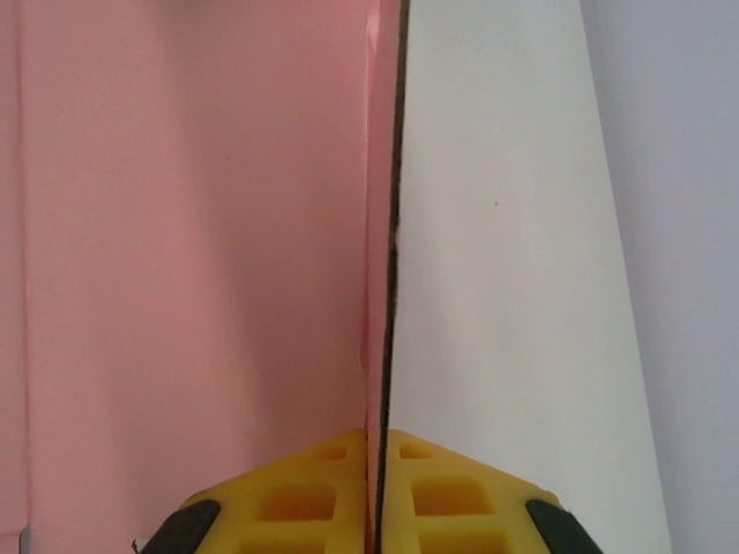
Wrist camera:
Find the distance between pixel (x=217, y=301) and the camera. around 163 millimetres
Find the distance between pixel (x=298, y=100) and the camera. around 187 millimetres
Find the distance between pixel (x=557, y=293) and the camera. around 311 millimetres
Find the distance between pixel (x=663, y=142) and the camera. around 375 millimetres
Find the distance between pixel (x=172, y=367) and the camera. around 152 millimetres
